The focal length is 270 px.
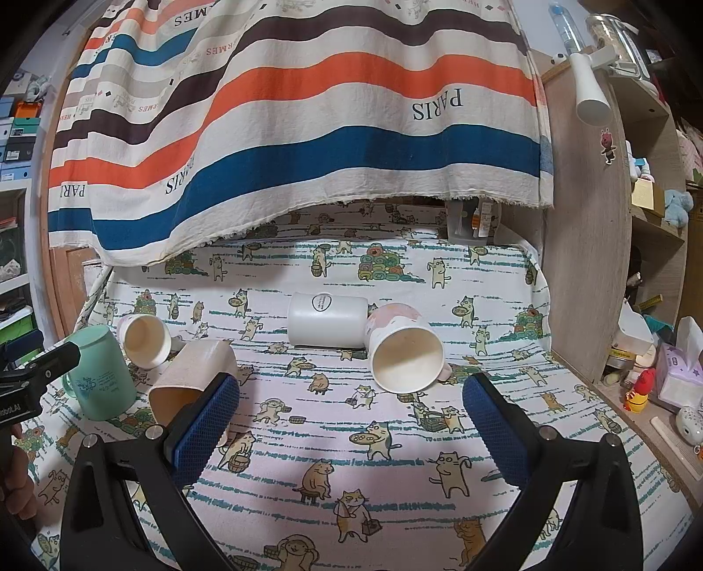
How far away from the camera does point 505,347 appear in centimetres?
41.2

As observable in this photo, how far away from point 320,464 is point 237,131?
413 millimetres

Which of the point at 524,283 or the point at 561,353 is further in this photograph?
the point at 524,283

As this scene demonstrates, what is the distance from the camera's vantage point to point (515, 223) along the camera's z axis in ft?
1.523

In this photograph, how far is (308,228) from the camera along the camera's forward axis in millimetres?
534

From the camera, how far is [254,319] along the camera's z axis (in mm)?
455

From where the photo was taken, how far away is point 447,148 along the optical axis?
0.362 meters

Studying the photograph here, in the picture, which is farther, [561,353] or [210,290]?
[210,290]

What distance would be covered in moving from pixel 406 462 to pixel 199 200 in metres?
0.410

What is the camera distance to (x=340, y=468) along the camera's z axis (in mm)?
186

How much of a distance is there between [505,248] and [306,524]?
0.485m

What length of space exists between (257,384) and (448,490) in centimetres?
24.1

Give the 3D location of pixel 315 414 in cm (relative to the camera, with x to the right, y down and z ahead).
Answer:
(-3.7, 12.0, 25.4)

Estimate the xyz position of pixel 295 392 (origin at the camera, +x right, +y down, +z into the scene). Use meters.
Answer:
(-0.064, 0.110, 0.291)

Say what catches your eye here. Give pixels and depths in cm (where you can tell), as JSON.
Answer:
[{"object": "tissue pack", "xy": [677, 374]}, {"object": "flowered cup", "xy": [404, 352], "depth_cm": 31.9}]

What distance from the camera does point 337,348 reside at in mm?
402

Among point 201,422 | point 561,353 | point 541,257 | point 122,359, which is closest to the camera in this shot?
point 201,422

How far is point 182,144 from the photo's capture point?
1.255 feet
